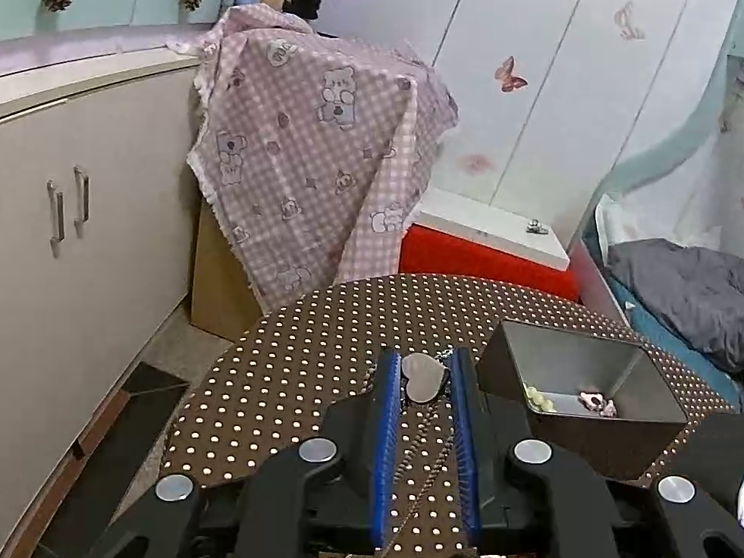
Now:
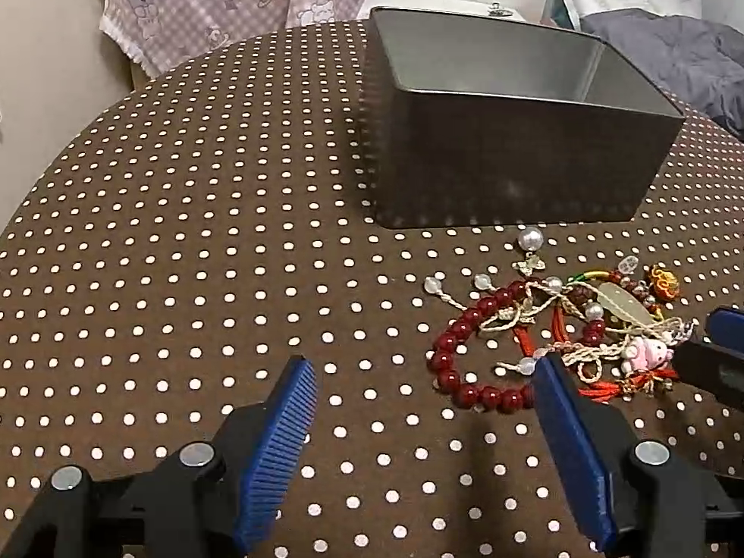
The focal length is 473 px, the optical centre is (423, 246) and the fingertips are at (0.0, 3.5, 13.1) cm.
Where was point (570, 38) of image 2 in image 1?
[616, 347]
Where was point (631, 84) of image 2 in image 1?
[653, 385]
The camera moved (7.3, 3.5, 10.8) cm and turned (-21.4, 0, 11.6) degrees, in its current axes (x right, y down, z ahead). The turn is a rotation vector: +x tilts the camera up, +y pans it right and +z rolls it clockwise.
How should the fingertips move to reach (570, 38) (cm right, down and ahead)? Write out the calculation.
In image 1: (616, 347)
Lens distortion: too large to triangulate
Estimated depth: about 24.6 cm
Right of the camera: about 8.5 cm
Down from the camera: about -12.1 cm
Offset = (right, down, depth) - fingertips = (8.5, -12.1, 24.6) - (0.0, 3.5, 13.1) = (8.5, -15.6, 11.5) cm
Would closing now pinch that exact spot? no
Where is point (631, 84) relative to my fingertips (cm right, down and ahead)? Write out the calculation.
In image 1: (653, 385)
Lens distortion: too large to triangulate
Estimated depth: about 23.0 cm
Right of the camera: about 11.4 cm
Down from the camera: about -8.9 cm
Offset = (right, down, depth) - fingertips = (11.4, -8.9, 23.0) - (0.0, 3.5, 13.1) = (11.4, -12.4, 9.9) cm
Would closing now pinch that exact spot? no
